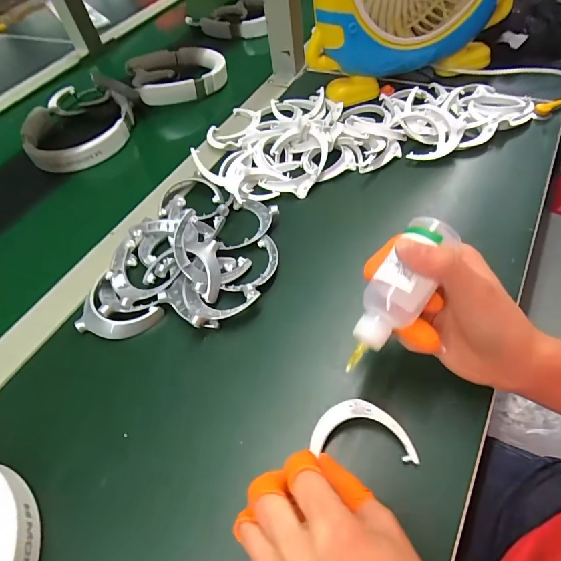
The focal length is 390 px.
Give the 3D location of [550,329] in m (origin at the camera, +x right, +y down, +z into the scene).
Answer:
(0.931, 0.169, 1.351)

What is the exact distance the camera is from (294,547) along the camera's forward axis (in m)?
0.184

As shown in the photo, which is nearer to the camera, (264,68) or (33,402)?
(33,402)

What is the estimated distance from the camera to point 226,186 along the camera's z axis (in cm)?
44.2

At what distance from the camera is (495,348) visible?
0.230m

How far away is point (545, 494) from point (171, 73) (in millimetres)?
737

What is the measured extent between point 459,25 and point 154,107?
1.375ft

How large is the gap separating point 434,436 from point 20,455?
298 millimetres

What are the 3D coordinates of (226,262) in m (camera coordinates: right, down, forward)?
(-0.051, -0.017, 0.369)

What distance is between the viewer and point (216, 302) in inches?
13.51

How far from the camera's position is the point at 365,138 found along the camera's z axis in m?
0.436

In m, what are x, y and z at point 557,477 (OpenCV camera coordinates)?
(0.282, 0.200, 0.399)

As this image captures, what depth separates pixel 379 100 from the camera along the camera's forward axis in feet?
1.669

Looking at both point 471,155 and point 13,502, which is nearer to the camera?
point 13,502

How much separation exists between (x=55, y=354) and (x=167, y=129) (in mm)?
392

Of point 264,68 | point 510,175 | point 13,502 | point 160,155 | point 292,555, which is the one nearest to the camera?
point 292,555

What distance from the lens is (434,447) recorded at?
0.270m

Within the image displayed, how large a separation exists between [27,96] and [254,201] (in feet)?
2.033

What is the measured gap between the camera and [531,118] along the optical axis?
0.452 meters

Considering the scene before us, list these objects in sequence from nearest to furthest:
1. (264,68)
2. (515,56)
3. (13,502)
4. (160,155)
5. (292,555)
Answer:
(292,555), (13,502), (515,56), (160,155), (264,68)

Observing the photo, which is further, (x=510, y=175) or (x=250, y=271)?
(x=510, y=175)

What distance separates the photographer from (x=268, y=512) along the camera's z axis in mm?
200

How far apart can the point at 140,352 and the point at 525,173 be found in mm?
431
